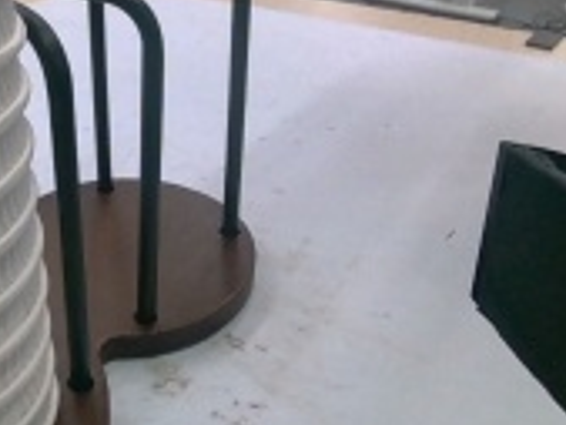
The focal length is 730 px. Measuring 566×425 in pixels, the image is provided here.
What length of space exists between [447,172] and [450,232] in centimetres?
5.8

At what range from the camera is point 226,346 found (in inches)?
10.55

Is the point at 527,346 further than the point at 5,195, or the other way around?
the point at 5,195

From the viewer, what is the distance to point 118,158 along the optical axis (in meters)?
0.376

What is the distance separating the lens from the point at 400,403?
0.256 meters

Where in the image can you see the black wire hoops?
(152,75)

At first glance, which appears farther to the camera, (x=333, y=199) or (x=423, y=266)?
(x=333, y=199)

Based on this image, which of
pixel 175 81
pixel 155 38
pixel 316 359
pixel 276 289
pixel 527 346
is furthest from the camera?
pixel 175 81

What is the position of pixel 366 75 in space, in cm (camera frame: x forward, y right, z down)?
(50.3, 5.3, -9.2)

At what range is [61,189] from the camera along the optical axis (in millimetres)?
189

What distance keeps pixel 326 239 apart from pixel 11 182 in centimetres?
19.5

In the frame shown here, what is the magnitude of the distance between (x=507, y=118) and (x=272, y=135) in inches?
5.59

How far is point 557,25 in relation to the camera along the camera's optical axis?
8.709ft

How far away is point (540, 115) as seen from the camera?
469 mm

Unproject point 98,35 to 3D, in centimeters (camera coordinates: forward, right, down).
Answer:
(28.6, -7.5, -7.3)

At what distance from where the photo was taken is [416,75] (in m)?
0.508

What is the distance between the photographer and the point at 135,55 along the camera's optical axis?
0.508 metres

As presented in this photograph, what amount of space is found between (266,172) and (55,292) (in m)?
0.147
